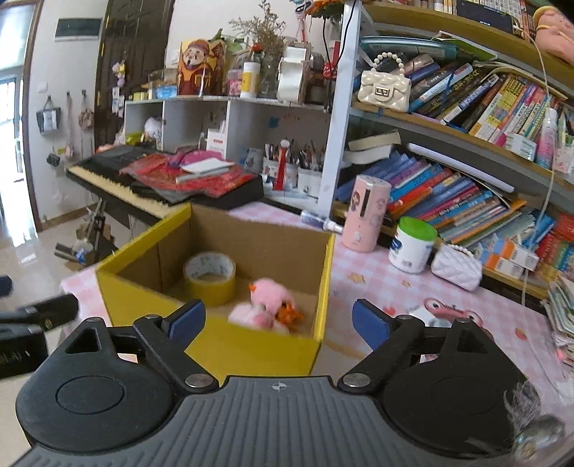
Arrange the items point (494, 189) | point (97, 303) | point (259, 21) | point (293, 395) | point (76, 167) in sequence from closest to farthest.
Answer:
point (293, 395) → point (97, 303) → point (494, 189) → point (259, 21) → point (76, 167)

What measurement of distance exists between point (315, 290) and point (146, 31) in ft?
6.555

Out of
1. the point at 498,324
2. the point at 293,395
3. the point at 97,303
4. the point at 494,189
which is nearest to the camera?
the point at 293,395

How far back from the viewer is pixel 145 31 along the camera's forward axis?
1287 millimetres

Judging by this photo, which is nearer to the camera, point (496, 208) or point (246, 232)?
point (246, 232)

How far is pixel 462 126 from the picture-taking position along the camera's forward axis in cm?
53.0

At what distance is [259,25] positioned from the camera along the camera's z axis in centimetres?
71.0

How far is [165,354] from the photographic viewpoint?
0.214 feet

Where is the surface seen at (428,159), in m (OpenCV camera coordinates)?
(0.408, -0.212, 0.616)

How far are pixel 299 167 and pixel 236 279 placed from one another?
58.3 cm

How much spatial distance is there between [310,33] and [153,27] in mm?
1273

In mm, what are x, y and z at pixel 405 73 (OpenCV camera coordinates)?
(323, -415, 524)

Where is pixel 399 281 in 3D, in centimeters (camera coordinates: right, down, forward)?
(26.0, 9.1, 52.5)

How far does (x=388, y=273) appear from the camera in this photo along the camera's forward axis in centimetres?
54.8

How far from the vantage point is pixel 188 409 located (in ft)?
0.148

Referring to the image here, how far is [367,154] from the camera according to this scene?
65.7 centimetres

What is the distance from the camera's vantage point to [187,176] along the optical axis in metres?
0.750

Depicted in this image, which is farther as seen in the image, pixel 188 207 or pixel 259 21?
pixel 259 21

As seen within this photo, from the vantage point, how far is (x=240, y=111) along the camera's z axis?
90.6 cm

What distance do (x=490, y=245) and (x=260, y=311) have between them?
2.083 feet

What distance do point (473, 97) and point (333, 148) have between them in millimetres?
417

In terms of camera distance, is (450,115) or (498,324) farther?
(450,115)

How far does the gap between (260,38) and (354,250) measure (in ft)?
2.531
